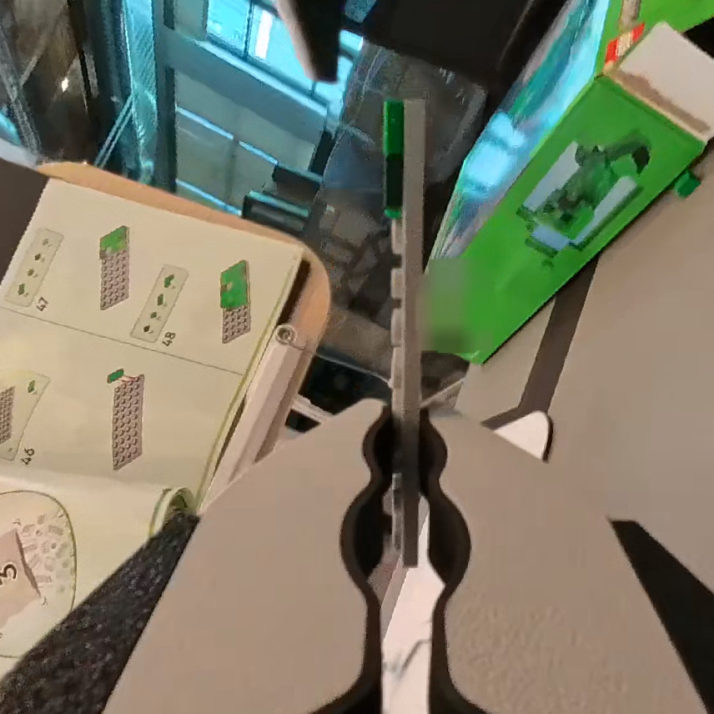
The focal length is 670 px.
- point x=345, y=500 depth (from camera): 97 millimeters
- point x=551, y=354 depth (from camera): 454 millimeters
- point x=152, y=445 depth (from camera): 394 millimeters
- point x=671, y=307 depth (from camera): 338 millimeters
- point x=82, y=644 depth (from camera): 74 millimeters
